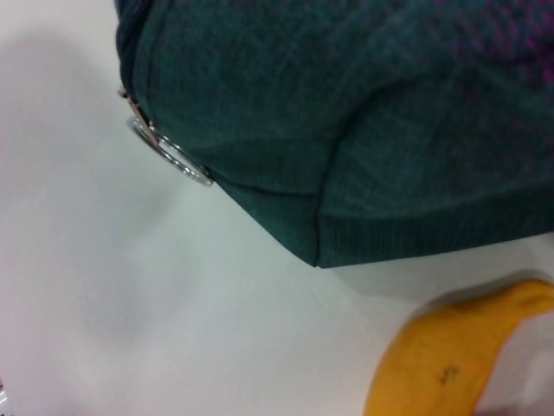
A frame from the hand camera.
### Of point x=249, y=340 and point x=8, y=51, which sits deeper in the scene?
point x=8, y=51

### Report the depth value at point x=267, y=296. (in centimetres) Round it.
23 cm

### What is the Euclidean distance between point x=249, y=340 and point x=267, y=296 in centimetres? Round it.
2 cm

### So how far away from us is point x=323, y=327 in this picture in centimetres? Round it.
23 cm

### How far from the camera would you say point x=61, y=258 is in centimetres? Round it.
26 cm

### Check whether the distance from the camera to point x=3, y=388 exceeds 60 cm.
nope

### i need the depth for point x=243, y=399
(in centimetres) Round it.
23 cm

